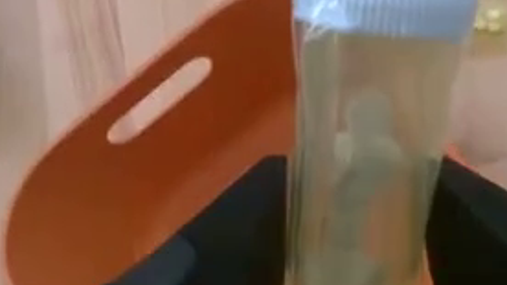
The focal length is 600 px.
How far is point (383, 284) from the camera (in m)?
0.097
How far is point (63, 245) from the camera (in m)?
0.214
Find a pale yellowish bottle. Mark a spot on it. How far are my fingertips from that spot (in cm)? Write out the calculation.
Where the fingertips would meet: pixel (357, 185), depth ≈ 10.9 cm
Pale yellowish bottle: pixel (360, 151), depth ≈ 9.2 cm
Ahead = object depth − fingertip depth = 9.2 − 10.9 = -1.7 cm
Right of the fingertips ≈ -0.1 cm
Down from the fingertips ≈ -0.8 cm
Distance = √(ahead² + right² + down²) = √((-1.7)² + (-0.1)² + (-0.8)²) = 1.9 cm
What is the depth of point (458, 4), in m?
0.089
